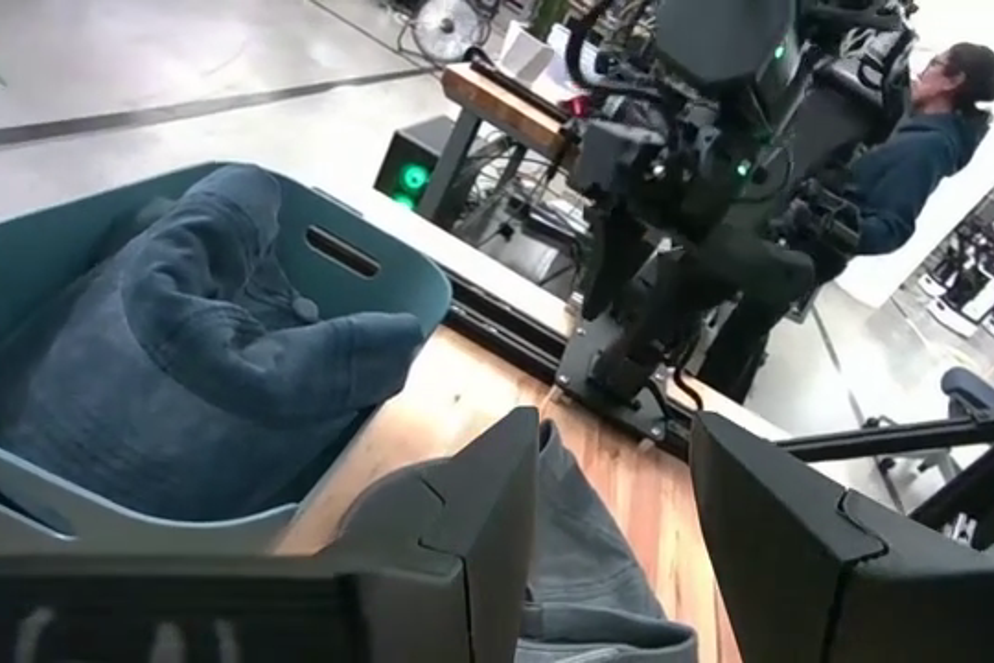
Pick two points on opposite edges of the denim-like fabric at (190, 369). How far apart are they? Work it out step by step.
True size ≈ 14.1 cm
Edges: (91, 273), (299, 473)
Size in pixels = √((299 − 91)² + (473 − 273)²) = 289 px
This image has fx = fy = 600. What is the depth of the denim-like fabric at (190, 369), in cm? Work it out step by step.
Depth = focal length × true size ÷ size in pixels = 600 × 14.1 ÷ 289 = 29.3 cm
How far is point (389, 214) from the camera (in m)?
0.739
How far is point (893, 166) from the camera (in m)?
1.598
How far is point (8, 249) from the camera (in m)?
0.277
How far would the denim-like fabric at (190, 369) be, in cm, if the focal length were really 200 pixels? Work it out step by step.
Depth = focal length × true size ÷ size in pixels = 200 × 14.1 ÷ 289 = 9.8 cm
